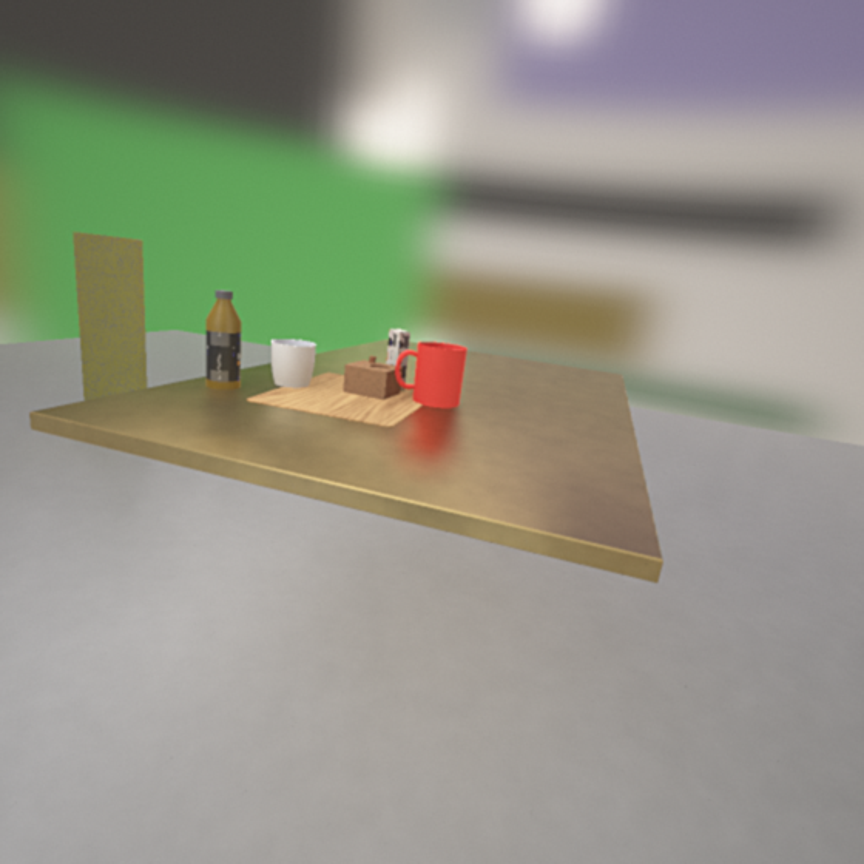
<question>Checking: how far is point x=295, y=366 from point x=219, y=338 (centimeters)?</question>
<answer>Approximately 14.9 centimetres.</answer>
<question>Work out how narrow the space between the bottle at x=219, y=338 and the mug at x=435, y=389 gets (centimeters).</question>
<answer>Approximately 29.6 centimetres.</answer>
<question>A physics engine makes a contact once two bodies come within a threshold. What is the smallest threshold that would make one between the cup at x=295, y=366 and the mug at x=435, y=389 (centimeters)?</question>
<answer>Approximately 16.9 centimetres.</answer>
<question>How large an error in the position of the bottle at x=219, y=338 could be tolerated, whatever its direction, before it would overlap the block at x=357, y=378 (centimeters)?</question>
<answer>Approximately 19.8 centimetres.</answer>
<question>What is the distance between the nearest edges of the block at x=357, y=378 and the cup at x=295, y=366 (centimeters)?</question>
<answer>Approximately 6.9 centimetres.</answer>
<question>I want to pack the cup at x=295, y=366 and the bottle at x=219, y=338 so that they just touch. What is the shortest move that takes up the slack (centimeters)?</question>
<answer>Approximately 6.2 centimetres.</answer>
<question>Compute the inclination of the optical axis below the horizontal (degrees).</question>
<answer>Approximately 16 deg.</answer>
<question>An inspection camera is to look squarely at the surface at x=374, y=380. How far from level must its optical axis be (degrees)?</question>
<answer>Approximately 0 deg.</answer>
